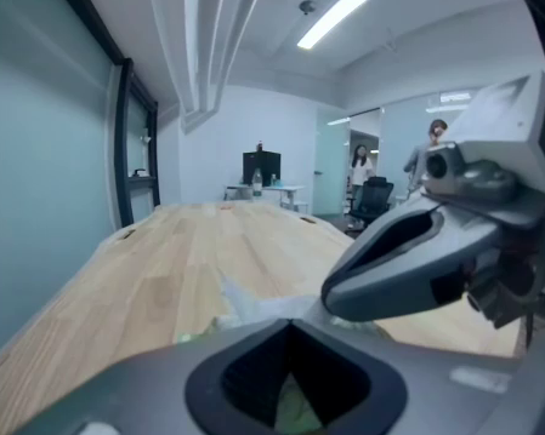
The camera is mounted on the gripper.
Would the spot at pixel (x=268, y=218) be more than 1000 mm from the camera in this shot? no
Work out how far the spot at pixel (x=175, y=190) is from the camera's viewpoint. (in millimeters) 2054 mm
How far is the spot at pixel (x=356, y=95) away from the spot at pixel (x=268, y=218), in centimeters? 418 cm
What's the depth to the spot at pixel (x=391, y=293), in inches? 3 in
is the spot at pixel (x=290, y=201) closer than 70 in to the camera no
